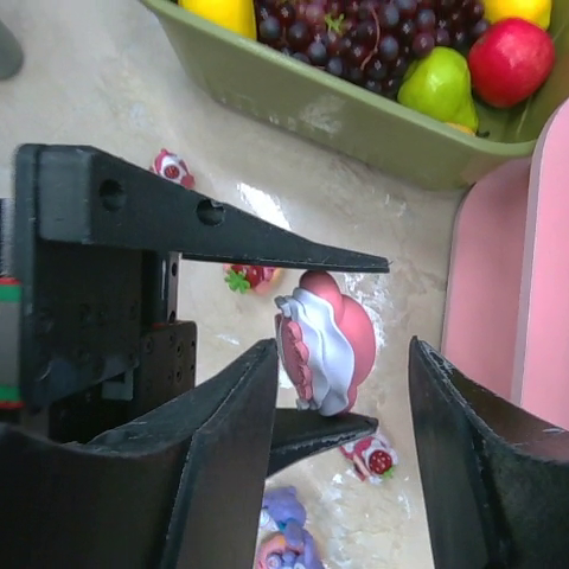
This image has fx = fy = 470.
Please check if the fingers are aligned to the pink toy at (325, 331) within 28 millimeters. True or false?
True

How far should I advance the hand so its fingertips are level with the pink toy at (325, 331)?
0.015 meters

